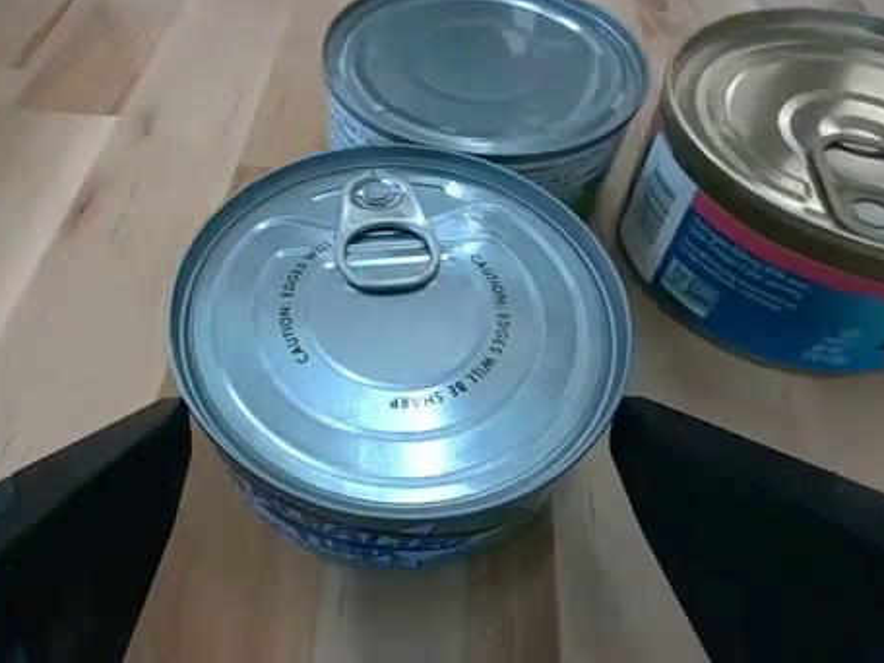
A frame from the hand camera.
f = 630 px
**Question:** In the camera image, does the lid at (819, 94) fail to be on the gripper's left?
**Answer:** Yes

**Question:** Judged from the camera's view, is the sentence 'the lid is not on the gripper's right' false or true?
**Answer:** False

